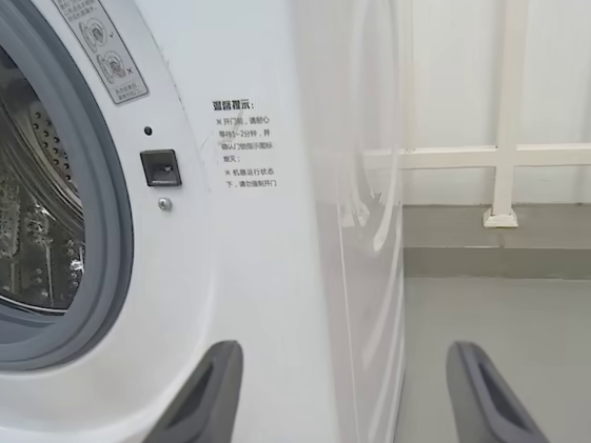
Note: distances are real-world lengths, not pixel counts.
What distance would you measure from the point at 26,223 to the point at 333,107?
20.87 inches

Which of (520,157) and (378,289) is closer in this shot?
(378,289)

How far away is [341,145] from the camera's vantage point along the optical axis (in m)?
0.322

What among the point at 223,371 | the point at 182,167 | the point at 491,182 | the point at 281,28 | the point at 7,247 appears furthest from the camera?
the point at 491,182

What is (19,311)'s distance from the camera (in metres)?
0.483

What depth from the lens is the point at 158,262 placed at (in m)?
0.338

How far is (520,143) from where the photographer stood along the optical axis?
1071 mm

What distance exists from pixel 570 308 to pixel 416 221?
36.7 centimetres

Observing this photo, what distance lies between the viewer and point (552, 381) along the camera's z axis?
728 millimetres

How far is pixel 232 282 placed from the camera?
30.8 centimetres

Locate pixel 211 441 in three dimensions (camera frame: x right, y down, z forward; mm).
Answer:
(-13, 34, 79)

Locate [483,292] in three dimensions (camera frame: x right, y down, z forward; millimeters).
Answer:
(356, 134, 971)

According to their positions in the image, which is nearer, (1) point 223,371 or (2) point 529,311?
(1) point 223,371

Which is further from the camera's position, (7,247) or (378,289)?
(7,247)

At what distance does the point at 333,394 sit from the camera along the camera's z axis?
12.67 inches

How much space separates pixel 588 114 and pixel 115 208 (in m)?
0.999

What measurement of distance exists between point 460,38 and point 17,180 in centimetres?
80.3

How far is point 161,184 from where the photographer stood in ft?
1.026

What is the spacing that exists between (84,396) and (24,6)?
0.282m

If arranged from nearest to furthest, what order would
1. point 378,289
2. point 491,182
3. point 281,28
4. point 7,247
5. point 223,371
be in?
point 223,371 < point 281,28 < point 378,289 < point 7,247 < point 491,182

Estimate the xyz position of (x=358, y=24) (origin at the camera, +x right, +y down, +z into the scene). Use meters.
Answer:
(0.043, -0.135, 0.370)

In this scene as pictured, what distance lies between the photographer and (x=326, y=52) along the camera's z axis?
0.935ft

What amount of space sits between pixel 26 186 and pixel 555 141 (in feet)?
3.140
